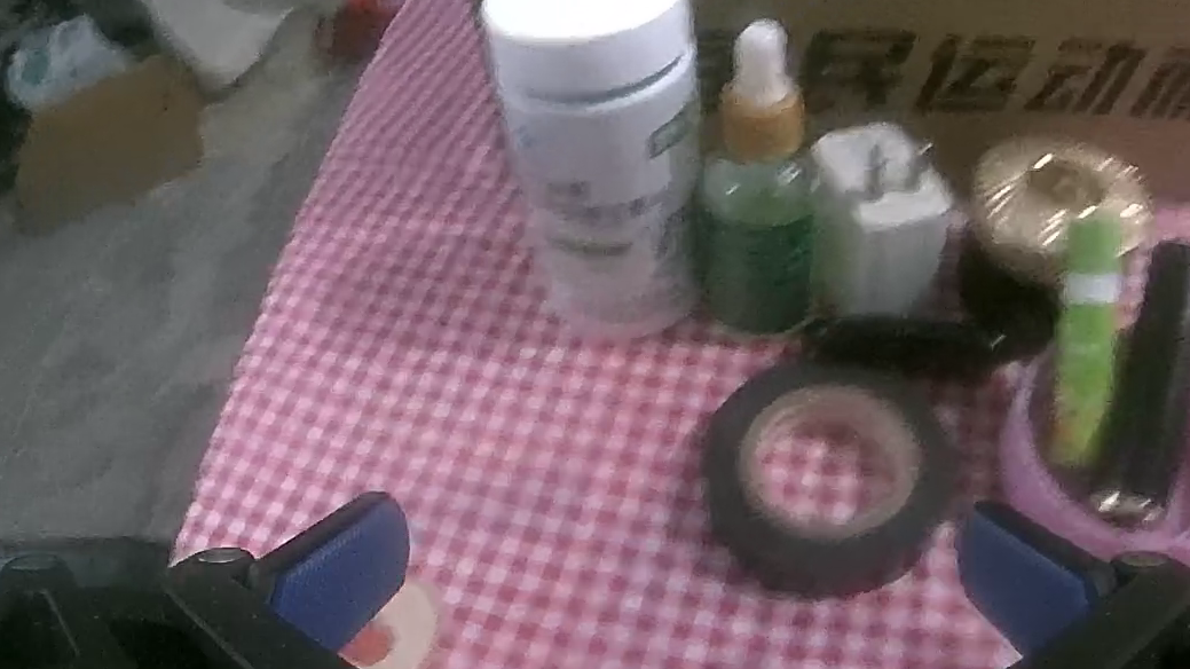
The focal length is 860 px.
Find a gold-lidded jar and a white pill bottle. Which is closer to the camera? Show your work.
Gold-lidded jar: pixel (1058, 190), depth ≈ 23.2 cm
White pill bottle: pixel (600, 144), depth ≈ 20.7 cm
Comparison: 20.7 < 23.2
Answer: white pill bottle
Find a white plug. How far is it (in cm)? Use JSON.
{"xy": [881, 213], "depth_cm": 22.7}
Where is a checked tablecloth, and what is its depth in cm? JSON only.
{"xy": [497, 419], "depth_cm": 24.6}
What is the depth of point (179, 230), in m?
1.054
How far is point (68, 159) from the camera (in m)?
1.064
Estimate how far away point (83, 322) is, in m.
0.948
